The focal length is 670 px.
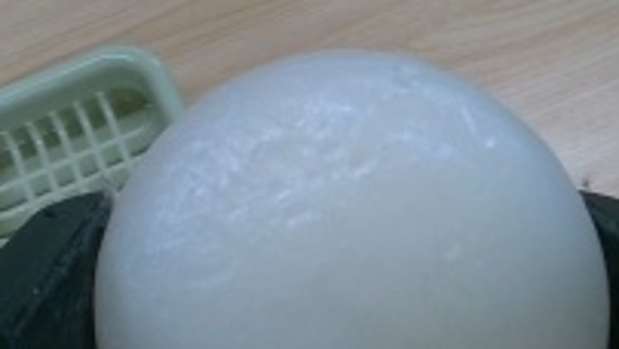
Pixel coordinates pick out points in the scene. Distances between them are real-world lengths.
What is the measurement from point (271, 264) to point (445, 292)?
0.019 meters

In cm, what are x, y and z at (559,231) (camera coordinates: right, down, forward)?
(2.9, 0.7, 8.0)

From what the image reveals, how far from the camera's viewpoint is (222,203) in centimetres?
7.6

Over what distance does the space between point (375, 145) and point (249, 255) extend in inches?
0.75

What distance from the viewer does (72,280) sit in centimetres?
7.8

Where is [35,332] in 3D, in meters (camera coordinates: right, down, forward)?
(-0.029, 0.017, 0.069)

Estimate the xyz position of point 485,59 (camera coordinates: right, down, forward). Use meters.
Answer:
(0.067, -0.044, 0.260)

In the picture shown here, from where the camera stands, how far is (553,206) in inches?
3.19

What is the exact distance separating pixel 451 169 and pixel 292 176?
1.8 centimetres

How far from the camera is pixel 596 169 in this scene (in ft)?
0.807

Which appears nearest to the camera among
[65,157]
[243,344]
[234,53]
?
[243,344]

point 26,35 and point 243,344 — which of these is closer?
point 243,344

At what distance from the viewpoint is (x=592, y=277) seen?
82 millimetres

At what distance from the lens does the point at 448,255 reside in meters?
0.074

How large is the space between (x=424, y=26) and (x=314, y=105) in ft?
0.642

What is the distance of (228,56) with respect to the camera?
0.258m

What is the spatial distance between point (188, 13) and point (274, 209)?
0.674 ft

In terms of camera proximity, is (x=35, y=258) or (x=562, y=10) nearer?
(x=35, y=258)

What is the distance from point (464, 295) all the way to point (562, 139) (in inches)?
7.58

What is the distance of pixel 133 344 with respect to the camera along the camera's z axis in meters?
0.077

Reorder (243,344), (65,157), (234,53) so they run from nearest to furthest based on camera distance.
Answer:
(243,344), (65,157), (234,53)

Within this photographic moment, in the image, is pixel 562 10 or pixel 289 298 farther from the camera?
pixel 562 10

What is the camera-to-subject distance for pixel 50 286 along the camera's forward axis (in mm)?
73
